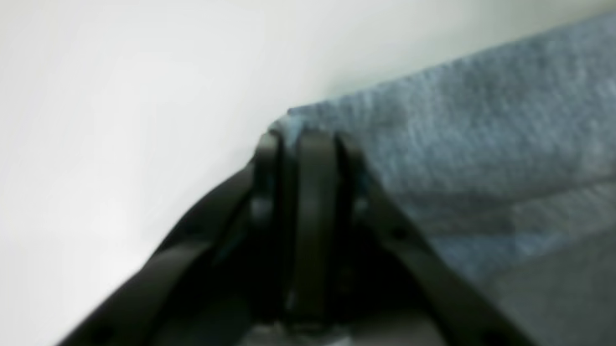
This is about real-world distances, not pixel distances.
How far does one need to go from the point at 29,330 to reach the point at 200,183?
8.0cm

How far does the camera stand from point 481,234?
14.6cm

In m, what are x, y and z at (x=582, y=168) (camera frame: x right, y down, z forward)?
(0.084, -0.001, 0.139)

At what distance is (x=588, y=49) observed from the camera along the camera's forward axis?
14.4cm

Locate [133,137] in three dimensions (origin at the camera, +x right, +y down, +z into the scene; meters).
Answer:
(-0.062, -0.012, 0.163)

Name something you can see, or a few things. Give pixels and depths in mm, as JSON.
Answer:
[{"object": "T-shirt", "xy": [518, 131], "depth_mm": 139}]

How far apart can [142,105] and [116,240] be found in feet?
0.164

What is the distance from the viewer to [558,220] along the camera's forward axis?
14.6 cm

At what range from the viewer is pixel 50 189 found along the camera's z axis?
6.31 inches

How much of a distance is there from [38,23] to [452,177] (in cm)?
14.8

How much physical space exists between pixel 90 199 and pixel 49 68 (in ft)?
0.157

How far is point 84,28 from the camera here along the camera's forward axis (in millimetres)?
161

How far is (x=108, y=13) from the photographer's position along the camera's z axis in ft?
0.532

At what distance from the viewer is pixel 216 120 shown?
0.549ft

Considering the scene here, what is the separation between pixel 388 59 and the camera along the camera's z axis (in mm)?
169
